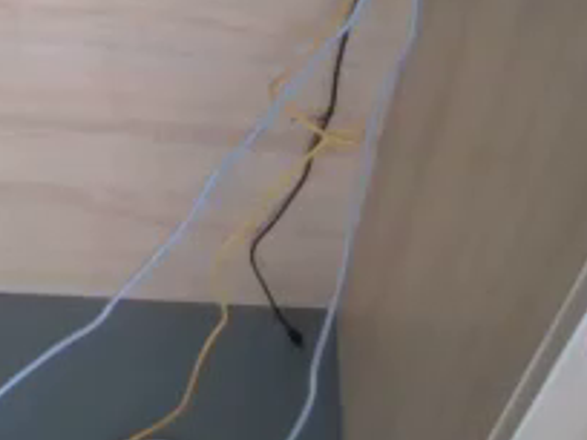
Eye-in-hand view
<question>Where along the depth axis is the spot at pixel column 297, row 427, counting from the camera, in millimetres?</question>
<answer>1166 millimetres</answer>
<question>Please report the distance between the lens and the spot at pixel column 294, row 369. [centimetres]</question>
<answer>121.5 centimetres</answer>
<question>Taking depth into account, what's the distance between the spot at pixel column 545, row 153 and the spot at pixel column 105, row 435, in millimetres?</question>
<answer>711 millimetres</answer>
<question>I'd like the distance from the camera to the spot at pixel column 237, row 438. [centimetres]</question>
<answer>115.1 centimetres</answer>
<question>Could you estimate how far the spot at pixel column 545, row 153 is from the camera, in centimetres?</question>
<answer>61.0 centimetres</answer>
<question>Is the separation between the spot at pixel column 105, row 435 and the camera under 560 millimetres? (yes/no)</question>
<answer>no</answer>
